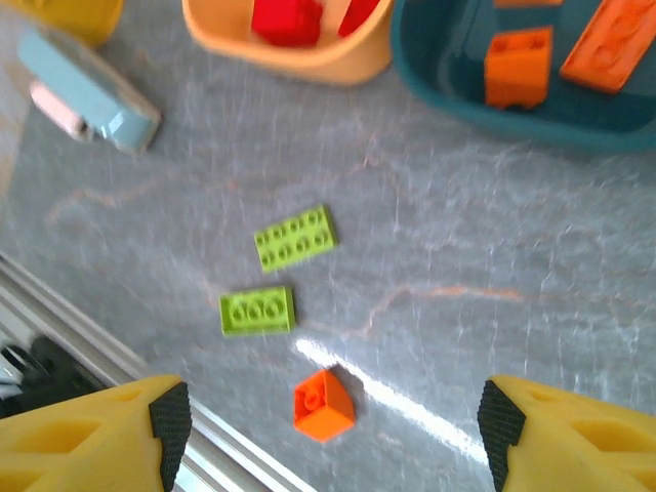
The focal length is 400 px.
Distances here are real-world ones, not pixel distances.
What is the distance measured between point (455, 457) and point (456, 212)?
0.156 meters

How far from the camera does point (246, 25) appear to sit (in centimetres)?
31.8

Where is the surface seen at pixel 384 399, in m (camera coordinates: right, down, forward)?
(0.036, 0.107, 0.274)

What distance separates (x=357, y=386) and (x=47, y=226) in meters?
0.400

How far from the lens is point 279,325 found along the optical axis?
30.3 cm

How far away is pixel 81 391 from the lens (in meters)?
0.392

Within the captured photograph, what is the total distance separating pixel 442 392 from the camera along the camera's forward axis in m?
0.258

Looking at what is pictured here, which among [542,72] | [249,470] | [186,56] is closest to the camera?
[542,72]

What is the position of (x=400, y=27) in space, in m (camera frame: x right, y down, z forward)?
(0.036, -0.113, 0.209)

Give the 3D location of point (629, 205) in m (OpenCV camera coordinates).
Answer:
(0.164, -0.020, 0.218)

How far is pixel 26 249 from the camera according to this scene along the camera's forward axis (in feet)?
1.538

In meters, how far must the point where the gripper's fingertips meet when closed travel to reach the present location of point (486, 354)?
0.184

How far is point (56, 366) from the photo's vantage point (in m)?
0.411

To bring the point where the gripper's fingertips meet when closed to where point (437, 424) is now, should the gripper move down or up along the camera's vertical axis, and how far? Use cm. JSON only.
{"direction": "down", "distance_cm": 8.3}

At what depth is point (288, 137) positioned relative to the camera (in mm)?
315

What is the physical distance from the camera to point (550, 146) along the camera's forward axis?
0.236m

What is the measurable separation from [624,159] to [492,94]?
80mm

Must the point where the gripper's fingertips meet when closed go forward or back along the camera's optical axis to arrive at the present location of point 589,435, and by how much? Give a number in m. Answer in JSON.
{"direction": "back", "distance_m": 0.023}

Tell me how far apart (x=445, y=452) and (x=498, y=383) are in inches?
8.06

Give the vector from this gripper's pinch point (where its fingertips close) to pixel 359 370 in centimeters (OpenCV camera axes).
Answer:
(1.9, 5.5, 19.0)

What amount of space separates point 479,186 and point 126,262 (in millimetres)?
331

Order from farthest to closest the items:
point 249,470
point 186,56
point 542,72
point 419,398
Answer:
point 186,56 → point 249,470 → point 419,398 → point 542,72

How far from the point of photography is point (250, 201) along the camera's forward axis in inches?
12.96

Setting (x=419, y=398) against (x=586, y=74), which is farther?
(x=419, y=398)

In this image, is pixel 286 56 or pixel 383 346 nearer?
pixel 286 56

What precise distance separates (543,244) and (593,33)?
0.119 meters

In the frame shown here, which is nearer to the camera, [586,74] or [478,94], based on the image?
[586,74]
